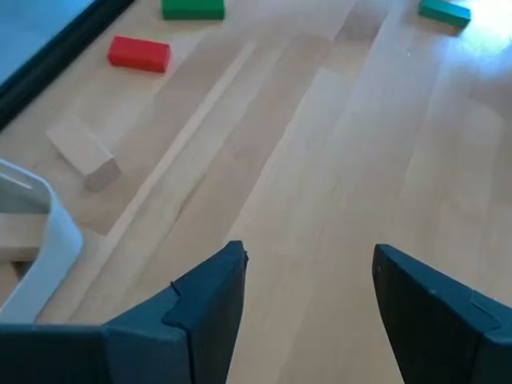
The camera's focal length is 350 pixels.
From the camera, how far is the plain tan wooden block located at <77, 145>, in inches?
Around 12.3 in.
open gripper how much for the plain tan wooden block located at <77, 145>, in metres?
Around 0.030 m.
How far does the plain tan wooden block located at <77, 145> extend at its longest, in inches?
Around 2.5 in.
